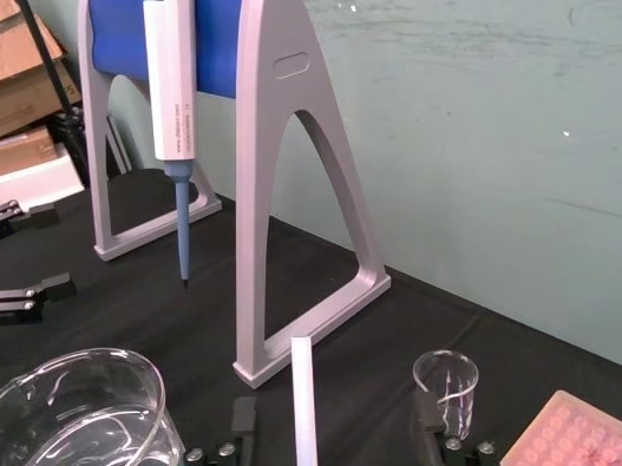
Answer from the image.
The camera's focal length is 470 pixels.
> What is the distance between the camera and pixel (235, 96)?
Estimated at 30.7 centimeters.
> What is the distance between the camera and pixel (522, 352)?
Estimated at 35.5 centimeters.
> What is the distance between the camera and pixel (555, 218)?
Estimated at 60.2 centimeters.
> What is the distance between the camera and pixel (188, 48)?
Estimated at 30.9 centimeters.
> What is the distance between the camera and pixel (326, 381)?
Estimated at 35.6 centimeters.
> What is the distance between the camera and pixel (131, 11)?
Estimated at 39.1 centimeters.
